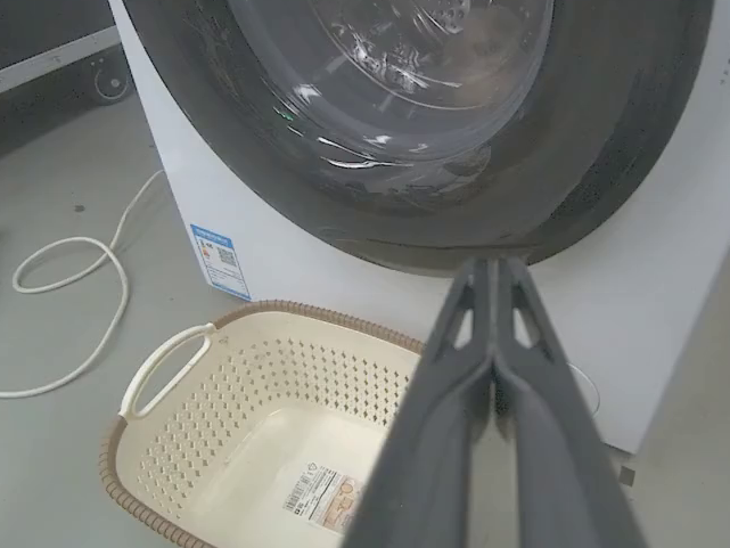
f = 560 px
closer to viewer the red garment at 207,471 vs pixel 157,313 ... Red garment not visible
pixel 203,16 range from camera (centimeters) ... 51.1
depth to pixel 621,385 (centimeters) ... 52.1
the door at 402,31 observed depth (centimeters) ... 46.2
